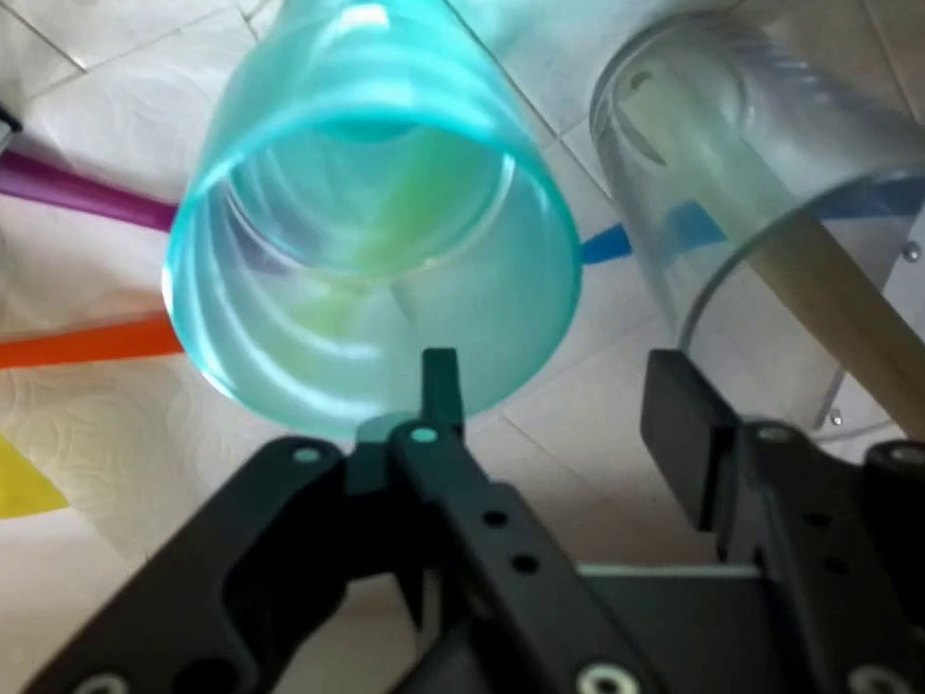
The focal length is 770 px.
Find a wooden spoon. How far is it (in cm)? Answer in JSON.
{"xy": [876, 333], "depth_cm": 19.8}
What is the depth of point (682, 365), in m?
0.158
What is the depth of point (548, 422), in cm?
40.4
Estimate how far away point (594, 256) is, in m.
0.334
